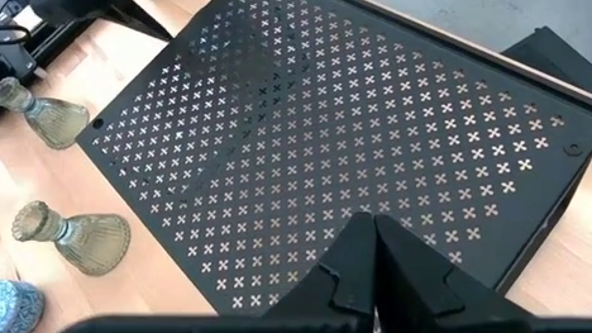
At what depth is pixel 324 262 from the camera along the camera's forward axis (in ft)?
0.249

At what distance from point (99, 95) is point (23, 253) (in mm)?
224

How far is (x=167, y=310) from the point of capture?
0.414 metres

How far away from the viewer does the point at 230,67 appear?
0.326 metres

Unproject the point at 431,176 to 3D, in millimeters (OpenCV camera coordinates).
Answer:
(78, 6, 228)

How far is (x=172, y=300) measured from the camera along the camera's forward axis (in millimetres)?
416

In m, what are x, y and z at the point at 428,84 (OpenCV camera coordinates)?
(0.084, -0.052, 0.253)

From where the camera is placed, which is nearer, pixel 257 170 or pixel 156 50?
pixel 257 170

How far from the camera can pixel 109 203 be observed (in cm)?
50.5

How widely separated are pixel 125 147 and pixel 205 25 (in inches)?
4.80

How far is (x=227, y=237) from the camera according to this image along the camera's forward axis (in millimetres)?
263

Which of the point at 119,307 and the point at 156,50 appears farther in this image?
the point at 156,50

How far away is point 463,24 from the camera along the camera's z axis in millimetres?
1398

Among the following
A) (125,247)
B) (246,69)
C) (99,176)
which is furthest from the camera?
(99,176)

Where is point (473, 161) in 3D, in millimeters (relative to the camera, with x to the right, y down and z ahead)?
(100, -3, 222)

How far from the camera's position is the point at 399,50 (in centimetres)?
27.3

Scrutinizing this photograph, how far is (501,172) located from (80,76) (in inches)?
24.31

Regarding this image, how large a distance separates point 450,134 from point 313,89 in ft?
0.334

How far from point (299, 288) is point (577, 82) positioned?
83.0cm

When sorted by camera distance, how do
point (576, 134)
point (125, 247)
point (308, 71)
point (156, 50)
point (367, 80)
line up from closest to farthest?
point (576, 134) → point (367, 80) → point (308, 71) → point (125, 247) → point (156, 50)

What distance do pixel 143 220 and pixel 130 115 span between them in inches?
3.85

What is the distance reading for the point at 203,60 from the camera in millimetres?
343

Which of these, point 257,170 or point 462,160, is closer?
point 462,160
